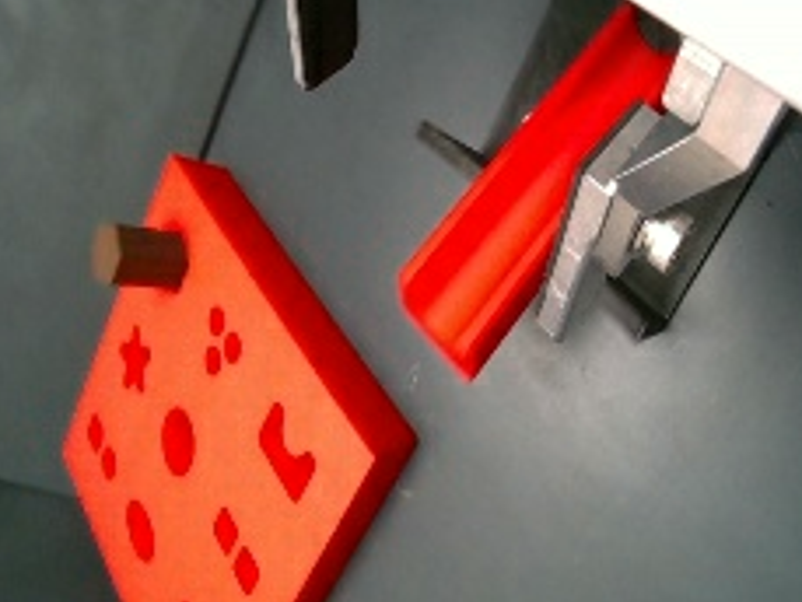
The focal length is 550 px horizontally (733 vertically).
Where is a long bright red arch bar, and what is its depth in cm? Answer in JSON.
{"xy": [478, 274], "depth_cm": 22.1}
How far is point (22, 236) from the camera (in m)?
0.44
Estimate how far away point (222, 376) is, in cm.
36.0
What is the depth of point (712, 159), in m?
0.10
